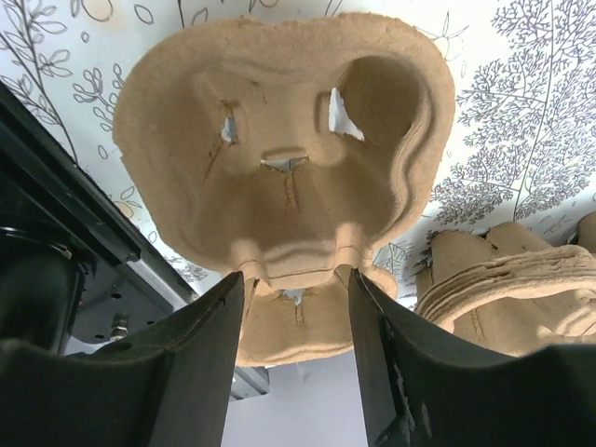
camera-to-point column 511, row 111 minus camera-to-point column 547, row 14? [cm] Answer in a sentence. From the camera, point column 511, row 111 is more distant than point column 547, row 14 by 3.3 centimeters.
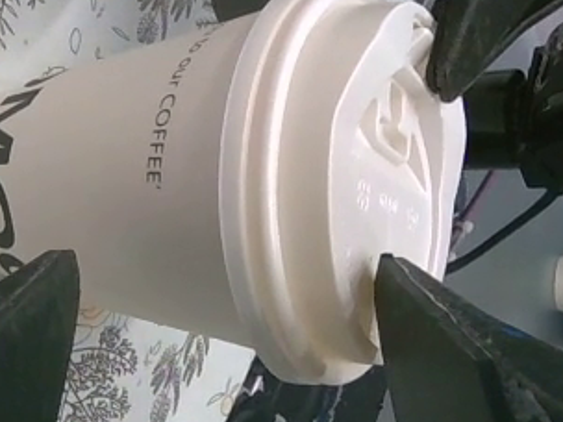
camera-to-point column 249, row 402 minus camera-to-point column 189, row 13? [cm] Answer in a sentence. From the camera, point column 249, row 402 is more distant than point column 189, row 13 by 4.4 centimeters.
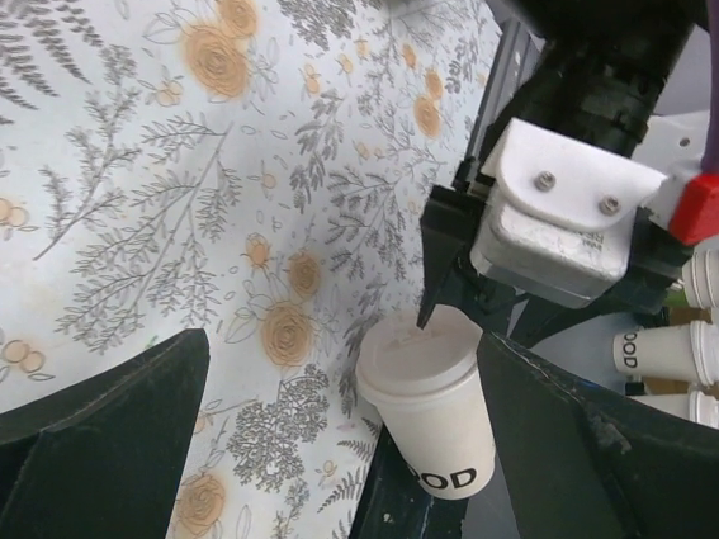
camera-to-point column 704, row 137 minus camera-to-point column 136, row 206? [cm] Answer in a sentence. From the camera, point column 704, row 137 is more distant than point column 136, row 206 by 11.3 centimeters.
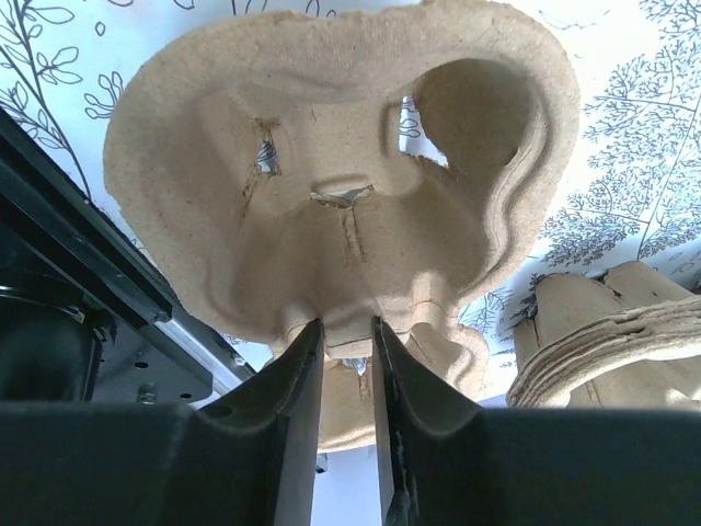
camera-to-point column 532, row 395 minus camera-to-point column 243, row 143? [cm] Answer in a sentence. From the camera, point column 532, row 395 is more distant than point column 243, row 143 by 7.3 centimeters.
